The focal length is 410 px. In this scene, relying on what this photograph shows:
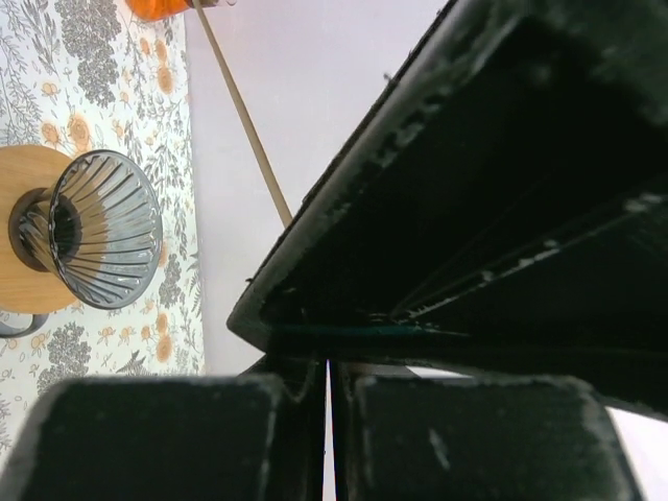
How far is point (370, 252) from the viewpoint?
66mm

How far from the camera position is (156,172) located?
1.948 feet

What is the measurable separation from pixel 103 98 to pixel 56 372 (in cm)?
31.8

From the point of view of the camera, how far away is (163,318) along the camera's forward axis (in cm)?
61.8

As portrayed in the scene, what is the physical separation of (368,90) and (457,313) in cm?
62.0

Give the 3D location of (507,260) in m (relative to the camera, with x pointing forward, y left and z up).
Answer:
(0.060, -0.026, -0.001)

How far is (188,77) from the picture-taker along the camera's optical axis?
0.675m

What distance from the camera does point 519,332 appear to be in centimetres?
7.0

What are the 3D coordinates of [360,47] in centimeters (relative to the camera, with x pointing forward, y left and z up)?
(62.3, -4.3, 31.3)

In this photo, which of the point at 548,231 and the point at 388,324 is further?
the point at 388,324

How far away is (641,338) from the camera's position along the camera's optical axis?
6.4 cm

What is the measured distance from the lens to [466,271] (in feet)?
0.210

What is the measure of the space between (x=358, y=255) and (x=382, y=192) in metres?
0.014

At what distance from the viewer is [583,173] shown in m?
0.049

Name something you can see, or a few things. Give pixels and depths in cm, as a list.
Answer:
- round wooden stand (22, 246): 27.4 cm
- dripper (104, 228): 32.5 cm

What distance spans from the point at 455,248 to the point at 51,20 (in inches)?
20.63

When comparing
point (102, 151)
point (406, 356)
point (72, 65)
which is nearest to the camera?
point (406, 356)

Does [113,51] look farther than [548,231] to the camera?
Yes
